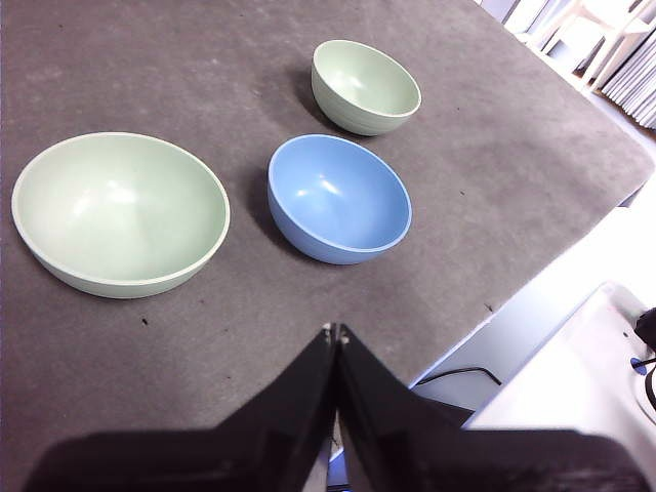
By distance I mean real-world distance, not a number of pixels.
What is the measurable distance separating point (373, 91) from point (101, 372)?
483mm

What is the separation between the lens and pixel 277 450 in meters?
0.062

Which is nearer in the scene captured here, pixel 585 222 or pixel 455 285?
pixel 455 285

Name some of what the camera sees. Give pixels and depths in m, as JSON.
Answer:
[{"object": "pale green bowl", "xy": [121, 212], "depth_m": 0.378}, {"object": "blue ribbed bowl", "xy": [338, 198], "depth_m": 0.479}]

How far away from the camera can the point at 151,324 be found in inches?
13.40

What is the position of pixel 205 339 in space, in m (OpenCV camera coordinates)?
(-0.097, 0.069, 0.348)

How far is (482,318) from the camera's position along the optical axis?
462 mm

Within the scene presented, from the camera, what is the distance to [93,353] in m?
0.314

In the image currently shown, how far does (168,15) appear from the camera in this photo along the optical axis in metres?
0.575

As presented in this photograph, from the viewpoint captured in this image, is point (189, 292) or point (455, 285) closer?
point (189, 292)

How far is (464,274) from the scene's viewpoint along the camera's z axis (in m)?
0.492

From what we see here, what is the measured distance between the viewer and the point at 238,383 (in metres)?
0.336

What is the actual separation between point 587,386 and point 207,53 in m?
0.565

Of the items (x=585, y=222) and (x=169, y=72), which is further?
(x=585, y=222)

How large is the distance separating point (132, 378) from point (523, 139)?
642mm

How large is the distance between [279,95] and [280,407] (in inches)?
20.66

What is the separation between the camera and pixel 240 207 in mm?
437

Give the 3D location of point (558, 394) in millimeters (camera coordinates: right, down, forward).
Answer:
(221, 147, 465)
